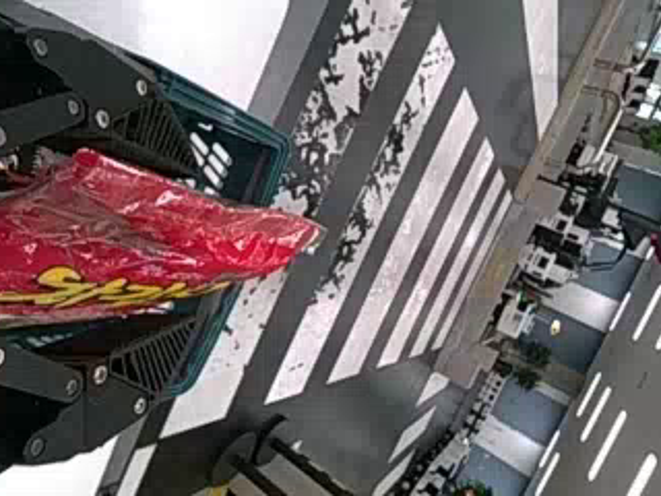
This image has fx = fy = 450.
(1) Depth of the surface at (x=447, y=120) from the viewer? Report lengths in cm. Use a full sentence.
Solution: Along the camera's viewing axis, the surface at (x=447, y=120) is 290.8 centimetres out.
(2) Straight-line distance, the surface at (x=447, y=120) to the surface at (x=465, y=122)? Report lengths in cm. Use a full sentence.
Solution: Measured point to point, the surface at (x=447, y=120) and the surface at (x=465, y=122) are 36.0 centimetres apart.
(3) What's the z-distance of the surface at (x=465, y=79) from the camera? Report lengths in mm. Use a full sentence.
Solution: The surface at (x=465, y=79) is at a depth of 2878 millimetres.
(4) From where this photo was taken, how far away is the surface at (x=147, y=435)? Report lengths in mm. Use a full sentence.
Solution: The surface at (x=147, y=435) sits 1788 millimetres from the camera.
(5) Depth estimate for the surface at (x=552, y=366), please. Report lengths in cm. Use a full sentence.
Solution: The camera sees the surface at (x=552, y=366) at a depth of 1350.0 centimetres.
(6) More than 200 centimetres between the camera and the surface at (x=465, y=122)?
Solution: yes
